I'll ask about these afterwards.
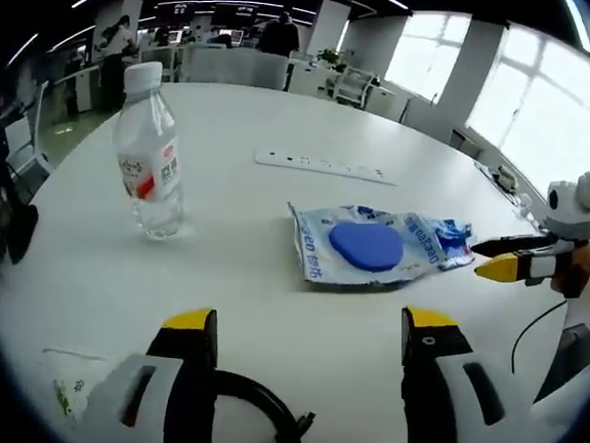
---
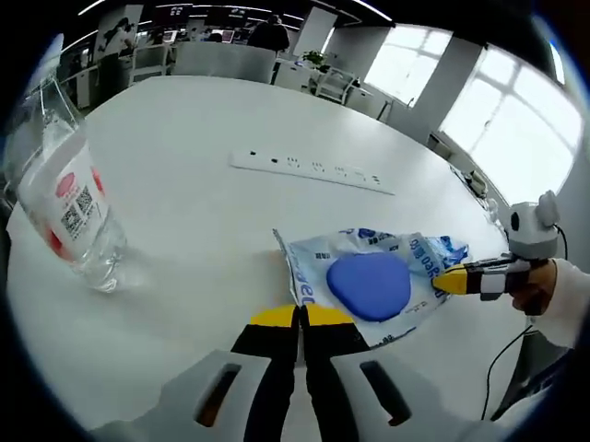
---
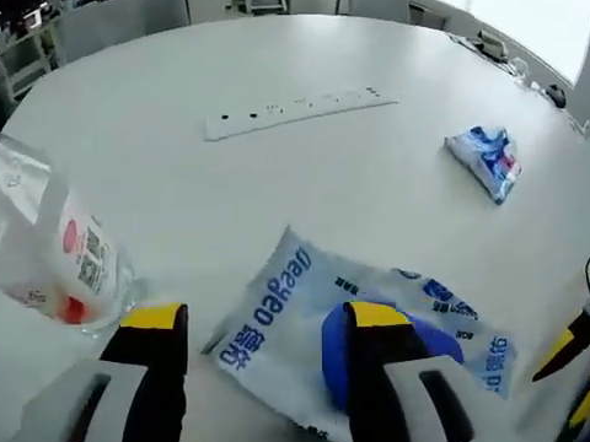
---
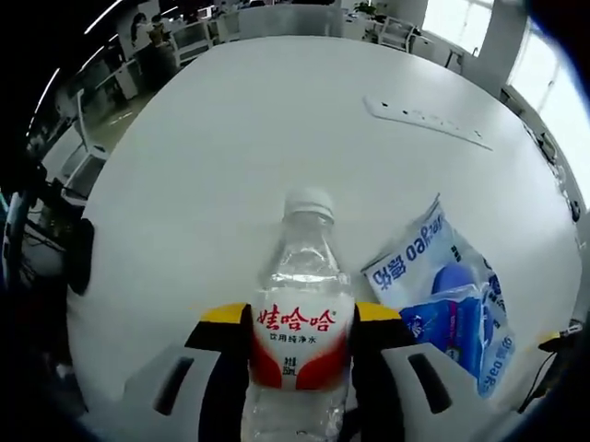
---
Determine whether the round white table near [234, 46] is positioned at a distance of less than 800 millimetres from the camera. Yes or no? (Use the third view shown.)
Yes

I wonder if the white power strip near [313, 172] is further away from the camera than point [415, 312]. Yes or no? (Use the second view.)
Yes

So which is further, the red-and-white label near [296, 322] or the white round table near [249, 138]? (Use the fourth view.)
My answer is the white round table.

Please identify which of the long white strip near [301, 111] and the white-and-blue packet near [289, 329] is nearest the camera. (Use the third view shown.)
The white-and-blue packet is closest.

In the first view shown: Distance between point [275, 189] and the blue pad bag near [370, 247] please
Estimated: 156 millimetres.

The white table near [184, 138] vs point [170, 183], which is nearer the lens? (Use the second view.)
Going with point [170, 183].

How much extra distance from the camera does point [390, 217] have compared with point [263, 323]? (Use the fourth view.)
Looks like 80 millimetres.

